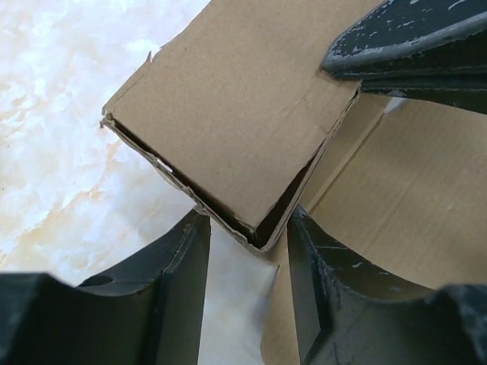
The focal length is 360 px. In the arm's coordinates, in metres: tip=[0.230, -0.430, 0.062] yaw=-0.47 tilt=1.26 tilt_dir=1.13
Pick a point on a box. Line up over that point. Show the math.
Box: pixel (234, 112)
Where the gripper would land: (248, 213)
Offset right in the picture ≈ 0.001 m
Offset up in the picture ≈ 0.017 m
Picture right, in the arm's axes = (cos(yaw), sin(yaw)) = (cos(-0.47), sin(-0.47)) = (0.892, -0.453)
Picture up, in the arm's axes = (-sin(yaw), cos(yaw)) = (0.453, 0.892)
Move = offset right × picture right + offset up × picture up = 0.001 × (0.892, -0.453) + 0.017 × (0.453, 0.892) = (0.009, 0.015) m
Target = tip + move = (0.230, -0.430) + (0.009, 0.015) = (0.239, -0.415) m
Distance to move = √(0.009² + 0.015²) = 0.017 m
Lined up already (within 0.02 m)? 0.017 < 0.02, so yes
